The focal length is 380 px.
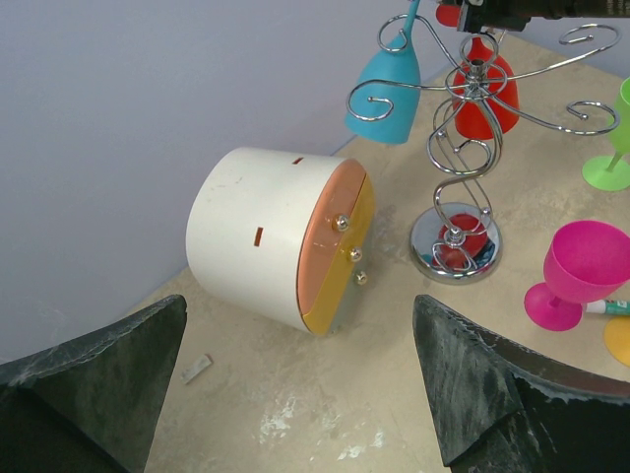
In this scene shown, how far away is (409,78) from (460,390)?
395 millimetres

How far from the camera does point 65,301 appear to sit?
0.631 meters

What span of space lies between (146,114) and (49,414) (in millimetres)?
549

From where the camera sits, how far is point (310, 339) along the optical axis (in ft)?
2.014

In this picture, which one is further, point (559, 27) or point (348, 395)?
point (559, 27)

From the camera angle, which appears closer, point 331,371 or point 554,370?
point 554,370

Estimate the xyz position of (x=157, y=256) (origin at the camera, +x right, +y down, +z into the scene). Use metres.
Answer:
(-0.297, 0.031, 0.700)

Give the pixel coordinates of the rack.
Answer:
[462,158]

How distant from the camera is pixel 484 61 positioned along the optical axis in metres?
0.348

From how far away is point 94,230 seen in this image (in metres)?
0.591

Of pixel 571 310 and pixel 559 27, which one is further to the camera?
pixel 559 27

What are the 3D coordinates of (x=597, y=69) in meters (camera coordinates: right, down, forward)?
(0.551, -0.338, 0.753)

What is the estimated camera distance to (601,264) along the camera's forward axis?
1.483 feet

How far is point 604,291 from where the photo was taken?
0.404 metres

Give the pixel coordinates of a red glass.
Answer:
(475, 122)

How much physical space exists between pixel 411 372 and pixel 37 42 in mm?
622

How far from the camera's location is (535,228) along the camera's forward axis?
2.033 feet

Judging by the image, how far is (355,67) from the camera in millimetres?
728

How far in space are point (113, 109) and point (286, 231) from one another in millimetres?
303
